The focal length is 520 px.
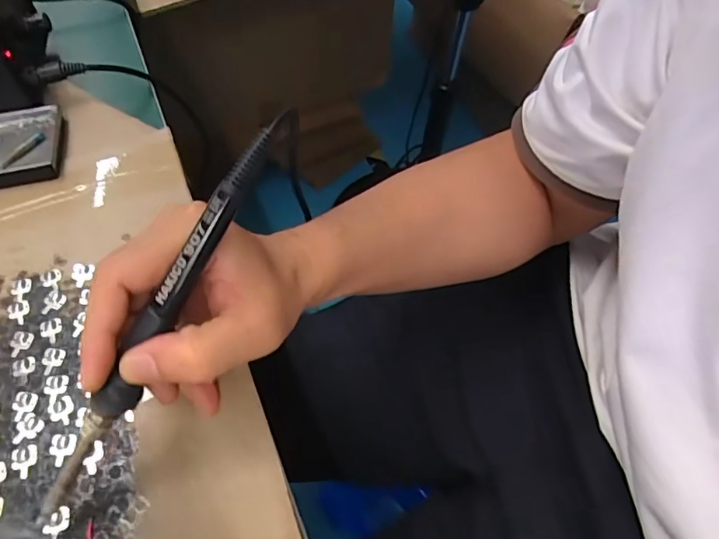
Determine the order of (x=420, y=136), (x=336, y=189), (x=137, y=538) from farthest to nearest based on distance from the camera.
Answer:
1. (x=336, y=189)
2. (x=420, y=136)
3. (x=137, y=538)

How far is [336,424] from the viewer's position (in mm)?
437

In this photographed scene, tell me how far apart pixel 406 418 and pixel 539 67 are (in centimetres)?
154.3

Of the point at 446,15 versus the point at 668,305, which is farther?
the point at 446,15

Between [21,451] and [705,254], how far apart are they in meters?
0.352

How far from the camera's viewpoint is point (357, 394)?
0.436m

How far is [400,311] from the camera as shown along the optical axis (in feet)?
1.443

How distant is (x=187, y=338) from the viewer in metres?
0.214

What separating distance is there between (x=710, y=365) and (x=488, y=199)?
5.66 inches

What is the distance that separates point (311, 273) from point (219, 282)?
2.53 inches

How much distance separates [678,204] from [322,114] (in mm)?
1045

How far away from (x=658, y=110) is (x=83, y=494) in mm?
338

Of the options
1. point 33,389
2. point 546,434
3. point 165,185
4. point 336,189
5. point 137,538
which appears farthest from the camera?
point 336,189

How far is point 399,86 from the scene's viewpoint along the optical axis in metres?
1.372

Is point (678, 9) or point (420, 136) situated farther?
point (420, 136)

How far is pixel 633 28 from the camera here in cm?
27.9

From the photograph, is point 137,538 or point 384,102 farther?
point 384,102

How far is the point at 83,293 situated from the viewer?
12.19 inches

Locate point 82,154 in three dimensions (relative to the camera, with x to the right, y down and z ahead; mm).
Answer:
(-216, -89, 372)

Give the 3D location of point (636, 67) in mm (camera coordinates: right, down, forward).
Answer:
(137, -104, 280)

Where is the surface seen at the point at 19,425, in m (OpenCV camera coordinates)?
(-0.186, 0.085, 0.267)

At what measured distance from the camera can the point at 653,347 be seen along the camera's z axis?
0.984 ft

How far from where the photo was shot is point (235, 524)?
0.254 meters
